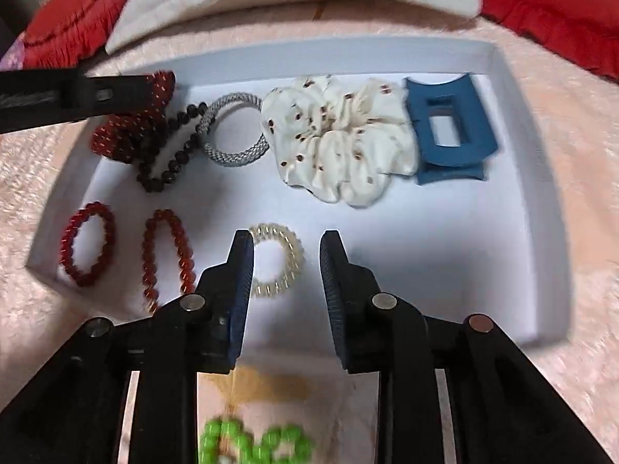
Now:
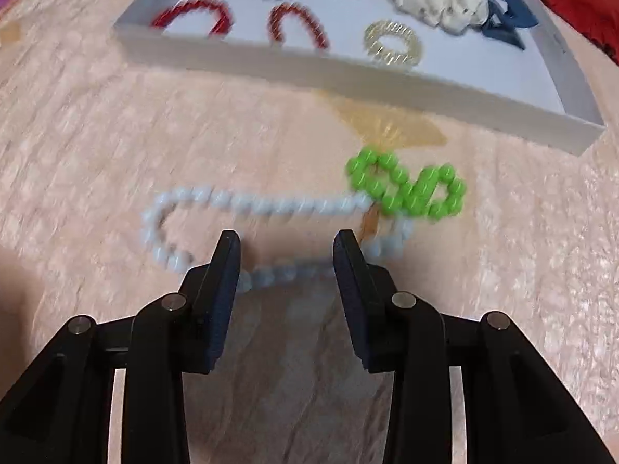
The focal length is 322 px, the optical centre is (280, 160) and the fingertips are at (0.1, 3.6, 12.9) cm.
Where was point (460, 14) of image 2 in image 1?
[364, 185]
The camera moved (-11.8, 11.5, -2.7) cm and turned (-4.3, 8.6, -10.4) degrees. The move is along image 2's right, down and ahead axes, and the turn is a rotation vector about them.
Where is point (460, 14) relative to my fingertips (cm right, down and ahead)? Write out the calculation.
Same point in image 1: (364, 185)
Lens distortion: too large to triangulate
Estimated depth ≈ 19.4 cm
Right of the camera ≈ 13.3 cm
Down from the camera ≈ -10.9 cm
Offset = (right, down, depth) - fingertips = (13.3, -10.9, 19.4) - (0.1, 3.6, 12.9) = (13.2, -14.5, 6.5) cm
Would closing now pinch that exact spot? no
